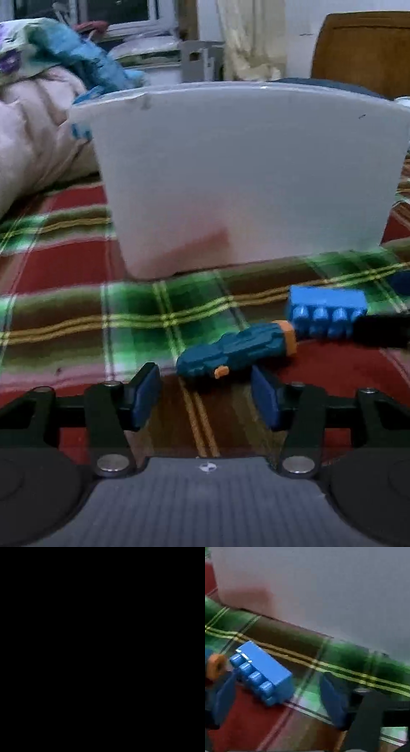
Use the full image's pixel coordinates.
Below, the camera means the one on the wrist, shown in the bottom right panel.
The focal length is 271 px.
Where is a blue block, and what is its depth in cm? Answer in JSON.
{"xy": [264, 673], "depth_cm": 17.8}
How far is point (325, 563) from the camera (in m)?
0.21
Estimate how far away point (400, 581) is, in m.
0.18
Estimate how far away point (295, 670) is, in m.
0.21
